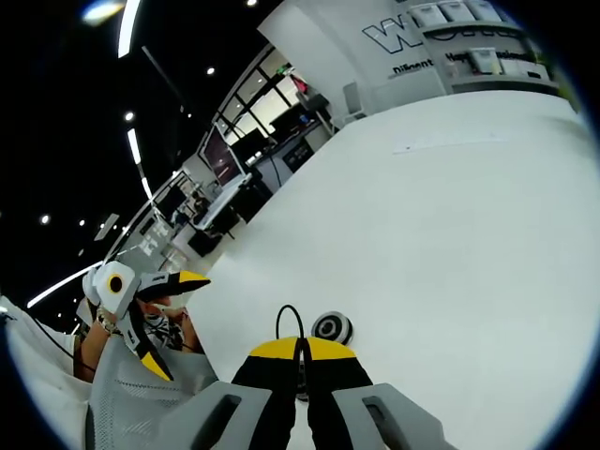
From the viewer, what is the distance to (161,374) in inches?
5.72

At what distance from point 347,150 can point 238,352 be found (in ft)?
2.17

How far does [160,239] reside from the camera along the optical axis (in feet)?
14.02

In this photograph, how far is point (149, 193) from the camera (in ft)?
13.48

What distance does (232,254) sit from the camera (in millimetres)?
547

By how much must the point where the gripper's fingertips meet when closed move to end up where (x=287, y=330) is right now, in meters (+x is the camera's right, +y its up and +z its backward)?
(-0.024, -0.057, -0.113)

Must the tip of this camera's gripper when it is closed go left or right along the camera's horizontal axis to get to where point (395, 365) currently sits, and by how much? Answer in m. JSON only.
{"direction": "right", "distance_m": 0.077}

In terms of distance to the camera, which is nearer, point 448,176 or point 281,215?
point 448,176

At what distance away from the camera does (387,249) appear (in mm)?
237

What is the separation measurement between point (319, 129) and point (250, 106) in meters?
2.17

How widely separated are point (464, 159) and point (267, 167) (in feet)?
6.71

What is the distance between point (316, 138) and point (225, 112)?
2.95 metres

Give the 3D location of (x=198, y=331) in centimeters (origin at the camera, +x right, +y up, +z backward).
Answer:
(-23.1, -20.5, -36.2)

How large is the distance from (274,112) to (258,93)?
546 mm

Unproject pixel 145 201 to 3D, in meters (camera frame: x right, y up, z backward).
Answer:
(-4.279, 1.029, -4.105)

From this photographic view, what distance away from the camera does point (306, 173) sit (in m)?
0.69

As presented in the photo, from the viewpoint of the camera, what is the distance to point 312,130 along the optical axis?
219.7 centimetres

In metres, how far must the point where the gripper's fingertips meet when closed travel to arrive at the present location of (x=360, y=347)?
0.08

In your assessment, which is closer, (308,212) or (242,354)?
(242,354)

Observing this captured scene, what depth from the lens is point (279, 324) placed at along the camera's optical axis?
0.828 feet

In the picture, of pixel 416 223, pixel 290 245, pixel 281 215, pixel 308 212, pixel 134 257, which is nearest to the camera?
pixel 416 223

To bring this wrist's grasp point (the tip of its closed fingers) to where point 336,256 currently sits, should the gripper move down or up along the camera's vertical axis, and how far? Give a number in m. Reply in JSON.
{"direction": "up", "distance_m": 0.036}

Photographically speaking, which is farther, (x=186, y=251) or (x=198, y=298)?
(x=186, y=251)

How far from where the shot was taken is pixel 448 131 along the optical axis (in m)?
0.34

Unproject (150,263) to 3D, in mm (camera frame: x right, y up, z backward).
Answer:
(-4007, -662, -4082)

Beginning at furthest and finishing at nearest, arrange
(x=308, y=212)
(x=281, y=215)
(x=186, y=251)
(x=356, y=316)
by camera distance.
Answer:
(x=186, y=251)
(x=281, y=215)
(x=308, y=212)
(x=356, y=316)

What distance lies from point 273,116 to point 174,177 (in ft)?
10.64
